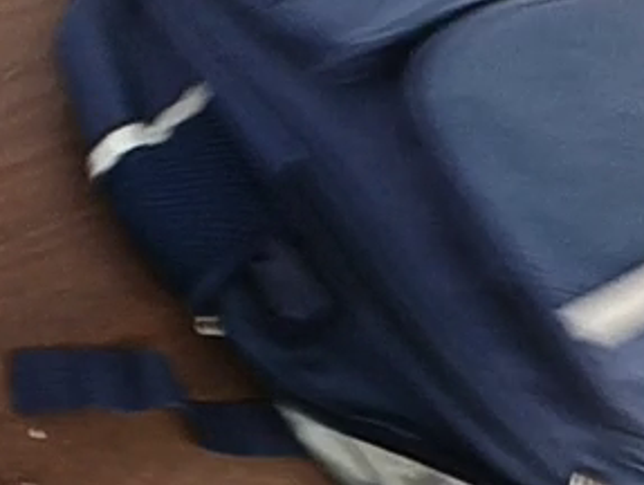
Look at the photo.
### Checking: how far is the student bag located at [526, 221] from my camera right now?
About 18.6 centimetres from the camera.

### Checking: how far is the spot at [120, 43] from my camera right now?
About 30.6 centimetres from the camera.

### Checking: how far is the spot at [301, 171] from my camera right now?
About 23.5 centimetres from the camera.

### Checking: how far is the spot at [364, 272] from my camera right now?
About 22.3 centimetres from the camera.

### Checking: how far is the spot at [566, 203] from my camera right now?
About 19.0 centimetres from the camera.

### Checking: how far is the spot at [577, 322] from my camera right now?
About 17.5 centimetres from the camera.

